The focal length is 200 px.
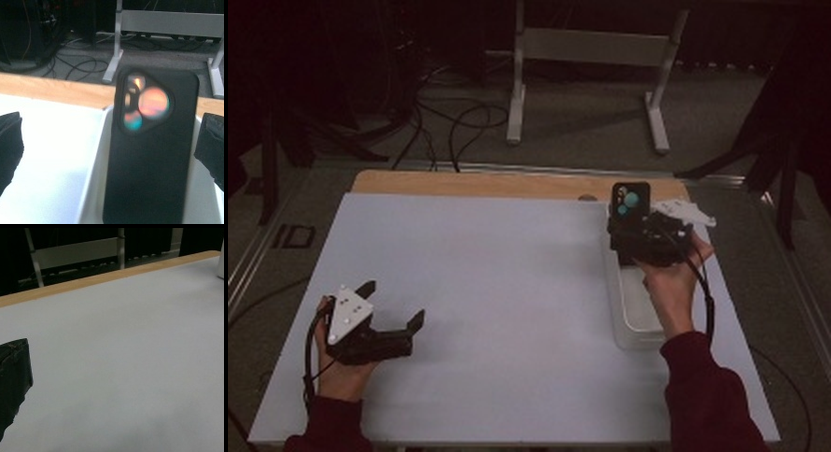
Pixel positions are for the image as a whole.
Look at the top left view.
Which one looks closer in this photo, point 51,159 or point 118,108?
point 118,108

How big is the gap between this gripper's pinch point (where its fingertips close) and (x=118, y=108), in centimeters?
8.8

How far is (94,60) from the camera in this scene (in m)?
1.72

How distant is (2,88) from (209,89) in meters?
1.39

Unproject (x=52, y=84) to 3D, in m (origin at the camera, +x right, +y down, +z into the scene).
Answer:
(-0.131, -0.061, 0.435)

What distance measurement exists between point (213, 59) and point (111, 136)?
1.61 m

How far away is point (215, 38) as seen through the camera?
191.0 cm

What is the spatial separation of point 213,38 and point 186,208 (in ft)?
6.71

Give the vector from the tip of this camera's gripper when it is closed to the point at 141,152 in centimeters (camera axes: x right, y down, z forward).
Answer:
(3.2, 3.3, 8.6)

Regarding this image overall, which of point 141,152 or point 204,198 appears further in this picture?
point 141,152

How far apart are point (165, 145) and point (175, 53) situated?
1.77 metres

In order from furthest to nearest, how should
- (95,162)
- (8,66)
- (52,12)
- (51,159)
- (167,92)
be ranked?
1. (52,12)
2. (8,66)
3. (51,159)
4. (167,92)
5. (95,162)

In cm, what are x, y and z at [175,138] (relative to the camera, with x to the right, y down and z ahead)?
(5.8, 2.5, 19.9)

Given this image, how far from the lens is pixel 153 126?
7.82 inches

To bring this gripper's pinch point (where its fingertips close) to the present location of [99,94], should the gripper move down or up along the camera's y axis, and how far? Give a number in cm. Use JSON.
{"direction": "up", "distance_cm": 4.1}

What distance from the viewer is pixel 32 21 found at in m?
1.35

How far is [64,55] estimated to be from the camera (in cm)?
176.9

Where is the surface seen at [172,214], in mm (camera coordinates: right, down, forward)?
(56, 96, 198)

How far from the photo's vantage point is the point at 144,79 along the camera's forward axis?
0.20m

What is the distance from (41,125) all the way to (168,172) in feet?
0.68

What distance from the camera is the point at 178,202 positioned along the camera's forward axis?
0.20m

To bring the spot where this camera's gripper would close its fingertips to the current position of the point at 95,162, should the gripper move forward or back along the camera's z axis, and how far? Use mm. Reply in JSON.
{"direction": "forward", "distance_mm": 58}

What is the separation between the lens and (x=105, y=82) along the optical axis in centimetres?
149.1

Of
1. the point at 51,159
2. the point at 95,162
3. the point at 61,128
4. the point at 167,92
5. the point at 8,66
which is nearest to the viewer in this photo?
the point at 95,162

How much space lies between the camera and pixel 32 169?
10.25 inches

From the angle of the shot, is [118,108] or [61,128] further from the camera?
[61,128]
